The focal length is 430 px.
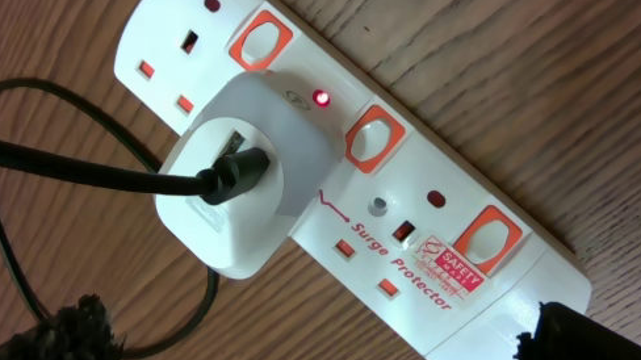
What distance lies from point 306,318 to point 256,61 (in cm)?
12.8

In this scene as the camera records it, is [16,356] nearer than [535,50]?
Yes

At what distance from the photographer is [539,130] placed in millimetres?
156

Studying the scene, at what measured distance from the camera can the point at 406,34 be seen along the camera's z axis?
0.531 feet

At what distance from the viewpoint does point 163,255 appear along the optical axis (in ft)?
0.765

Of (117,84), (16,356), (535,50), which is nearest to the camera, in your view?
(16,356)

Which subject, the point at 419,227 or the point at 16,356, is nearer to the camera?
the point at 16,356

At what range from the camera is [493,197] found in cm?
14.9

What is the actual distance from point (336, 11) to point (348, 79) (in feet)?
0.113

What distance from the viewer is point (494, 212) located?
149mm

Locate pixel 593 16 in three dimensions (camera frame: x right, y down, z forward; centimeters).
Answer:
(9.3, -5.6, 14.1)

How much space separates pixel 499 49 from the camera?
0.501 ft

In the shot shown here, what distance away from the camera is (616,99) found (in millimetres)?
145

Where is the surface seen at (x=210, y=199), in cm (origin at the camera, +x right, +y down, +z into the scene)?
(-2.9, 0.5, 11.3)

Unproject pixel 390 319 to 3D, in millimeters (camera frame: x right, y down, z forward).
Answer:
(28, 55, 169)

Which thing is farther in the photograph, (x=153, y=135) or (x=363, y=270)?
(x=153, y=135)

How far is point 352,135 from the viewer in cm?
15.4

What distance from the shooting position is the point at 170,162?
0.142 m

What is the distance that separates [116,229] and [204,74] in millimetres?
121

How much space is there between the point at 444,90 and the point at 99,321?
0.135m

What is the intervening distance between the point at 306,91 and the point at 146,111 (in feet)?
0.325

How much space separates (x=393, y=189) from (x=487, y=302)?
0.174 feet

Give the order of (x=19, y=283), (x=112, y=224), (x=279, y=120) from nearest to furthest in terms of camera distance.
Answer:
(x=279, y=120), (x=112, y=224), (x=19, y=283)
